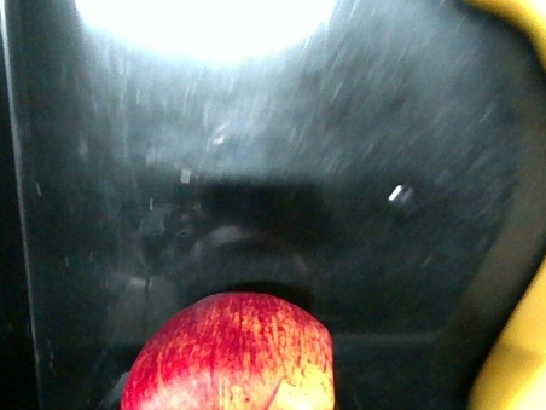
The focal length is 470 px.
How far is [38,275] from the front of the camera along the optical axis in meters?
0.187

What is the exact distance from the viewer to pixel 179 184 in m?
0.182

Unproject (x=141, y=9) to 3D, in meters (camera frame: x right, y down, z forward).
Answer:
(-0.047, -0.070, 0.168)

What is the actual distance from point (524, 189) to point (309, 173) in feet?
0.290

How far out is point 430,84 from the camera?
0.588 ft

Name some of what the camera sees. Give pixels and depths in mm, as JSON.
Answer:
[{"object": "apple", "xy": [231, 393], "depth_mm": 117}, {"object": "glossy box floor", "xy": [238, 138], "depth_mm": 179}]

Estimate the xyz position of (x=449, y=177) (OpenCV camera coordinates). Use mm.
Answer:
(70, -11, 187)

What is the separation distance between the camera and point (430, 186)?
18.7 cm

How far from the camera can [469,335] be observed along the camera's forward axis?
0.203 meters

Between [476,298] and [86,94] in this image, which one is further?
[476,298]

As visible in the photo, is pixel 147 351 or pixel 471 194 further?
pixel 471 194

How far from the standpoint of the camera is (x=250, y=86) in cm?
17.5

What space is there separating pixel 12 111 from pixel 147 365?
11.2 cm

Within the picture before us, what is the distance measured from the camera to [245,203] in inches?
7.27

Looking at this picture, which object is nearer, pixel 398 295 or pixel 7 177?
pixel 7 177

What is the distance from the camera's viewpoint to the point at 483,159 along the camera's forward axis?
0.613 ft

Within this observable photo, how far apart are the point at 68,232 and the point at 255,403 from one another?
109 millimetres

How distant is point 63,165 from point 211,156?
0.057 m
